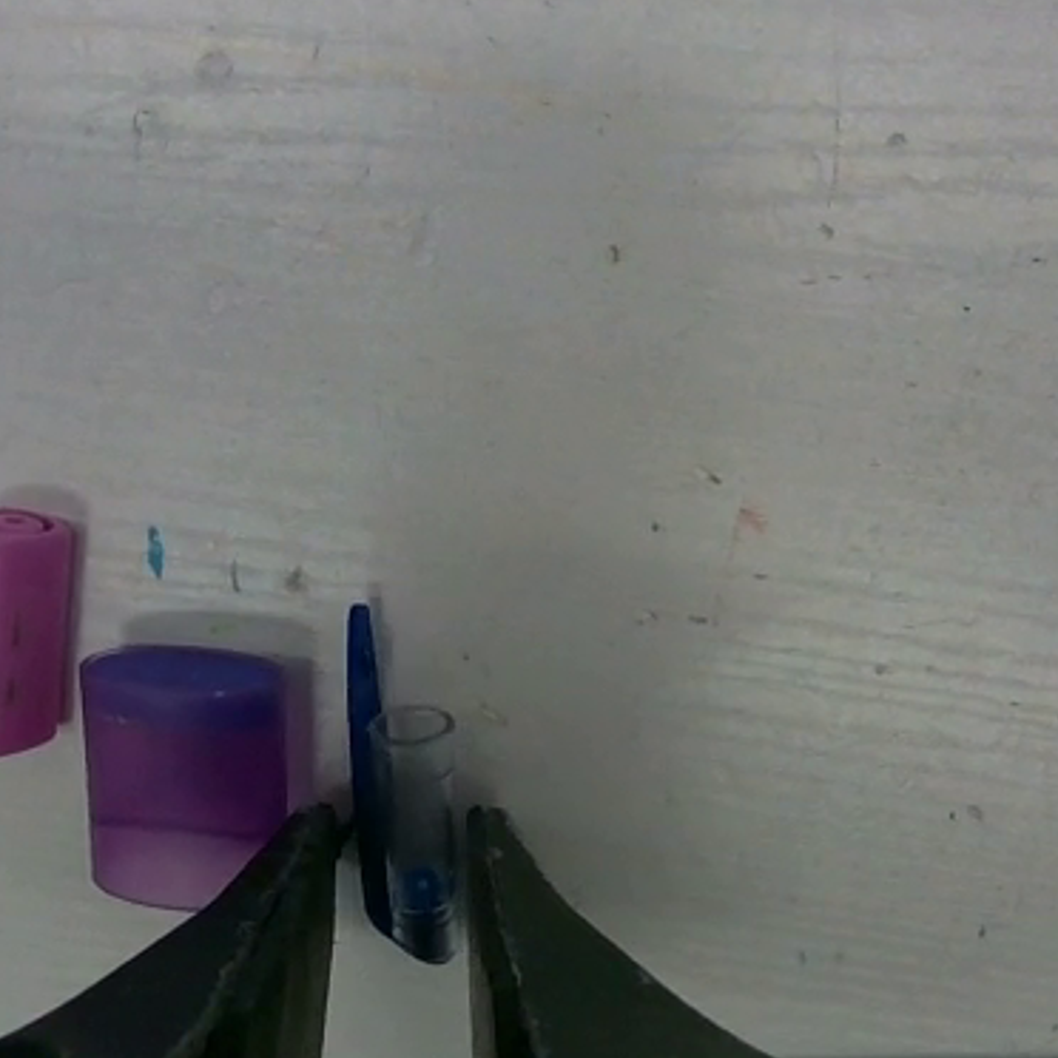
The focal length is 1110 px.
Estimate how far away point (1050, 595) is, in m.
0.13
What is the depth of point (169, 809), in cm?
13.9
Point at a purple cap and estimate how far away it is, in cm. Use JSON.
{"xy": [186, 726], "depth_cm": 13.6}
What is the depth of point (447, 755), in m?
0.15
